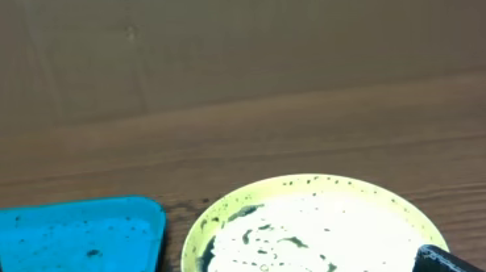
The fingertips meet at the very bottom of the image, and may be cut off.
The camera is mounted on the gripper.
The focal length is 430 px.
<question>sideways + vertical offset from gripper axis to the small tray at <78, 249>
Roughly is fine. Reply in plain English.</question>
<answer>The alignment correction needed for the small tray at <78, 249> in the gripper's frame is 5in left and 8in down.</answer>
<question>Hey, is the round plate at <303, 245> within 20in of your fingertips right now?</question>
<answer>Yep.</answer>
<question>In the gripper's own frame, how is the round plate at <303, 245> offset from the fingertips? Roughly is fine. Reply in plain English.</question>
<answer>The gripper should go 3in right, 6in down and 7in forward.</answer>
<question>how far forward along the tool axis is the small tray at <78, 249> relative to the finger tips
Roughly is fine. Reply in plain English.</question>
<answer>9in or so.</answer>
